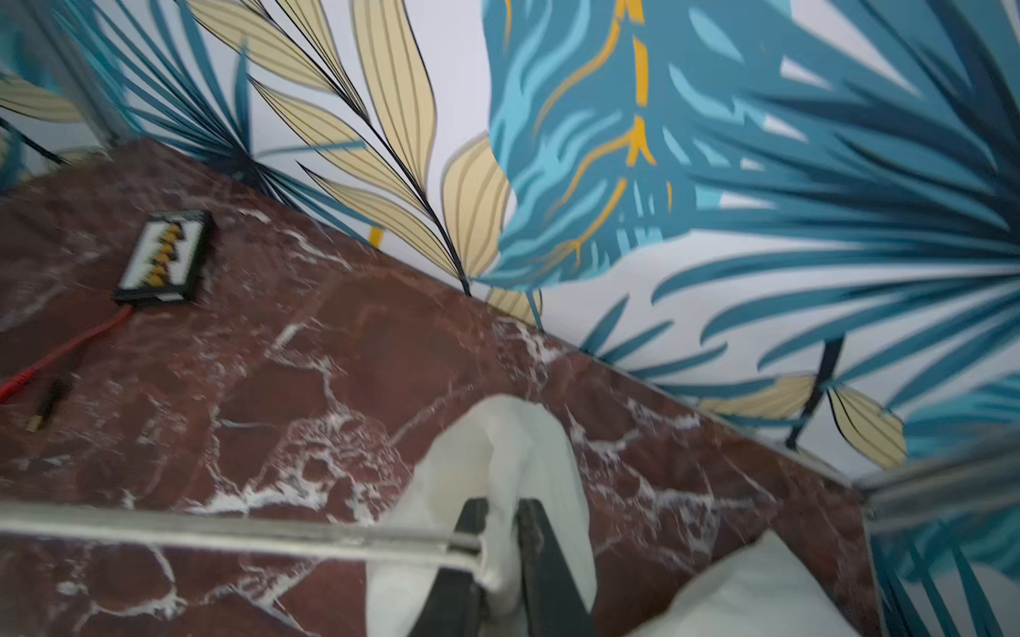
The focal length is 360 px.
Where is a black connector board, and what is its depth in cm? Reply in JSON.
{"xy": [161, 273], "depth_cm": 41.6}
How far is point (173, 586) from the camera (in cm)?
27.5
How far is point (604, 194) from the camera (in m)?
0.337
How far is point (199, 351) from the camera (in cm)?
38.6
